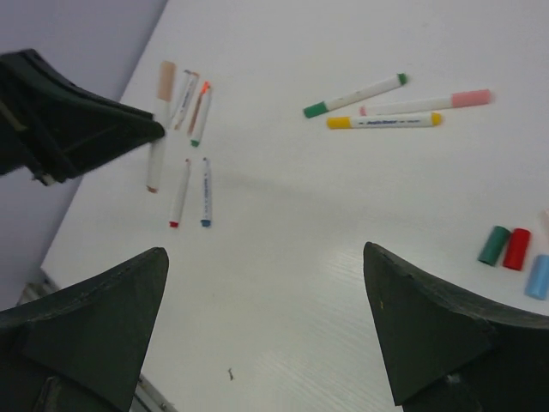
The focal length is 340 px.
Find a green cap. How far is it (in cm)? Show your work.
Pixel: (317, 109)
Edge pixels: (304, 113), (326, 106)
Span in pixels = √((326 - 304)² + (113 - 106)²) = 23 px
Real span ≈ 2.8 cm
Distance from the camera = focal length × real span / span in pixels = 340 × 2.8 / 23 = 41.4 cm
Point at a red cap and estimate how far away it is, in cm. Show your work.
Pixel: (513, 261)
Edge pixels: (511, 269), (522, 229)
Span in pixels = √((522 - 511)² + (269 - 229)²) = 41 px
Real span ≈ 3.1 cm
Distance from the camera = focal length × real span / span in pixels = 340 × 3.1 / 41 = 25.7 cm
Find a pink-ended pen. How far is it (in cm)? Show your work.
Pixel: (477, 98)
Edge pixels: (359, 113), (490, 96)
Span in pixels = √((490 - 359)² + (113 - 96)²) = 132 px
Real span ≈ 12.3 cm
Distance from the camera = focal length × real span / span in pixels = 340 × 12.3 / 132 = 31.7 cm
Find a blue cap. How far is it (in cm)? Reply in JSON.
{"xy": [534, 291], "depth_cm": 23.2}
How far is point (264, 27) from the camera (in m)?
0.540
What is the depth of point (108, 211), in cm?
62.2
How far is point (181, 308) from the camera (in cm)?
43.2
